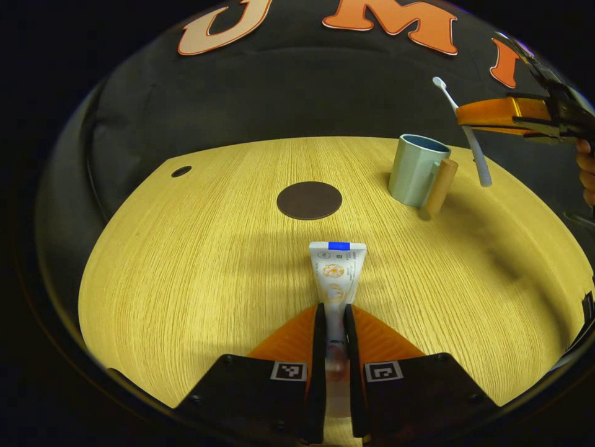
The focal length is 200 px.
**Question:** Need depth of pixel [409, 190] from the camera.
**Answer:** Around 24.4 cm.

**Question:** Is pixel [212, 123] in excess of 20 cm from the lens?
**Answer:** Yes.

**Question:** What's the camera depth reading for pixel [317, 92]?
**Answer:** Around 39.8 cm.

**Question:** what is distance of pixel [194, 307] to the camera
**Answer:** Around 16.6 cm.

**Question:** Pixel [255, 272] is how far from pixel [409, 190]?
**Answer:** Around 23.4 cm.

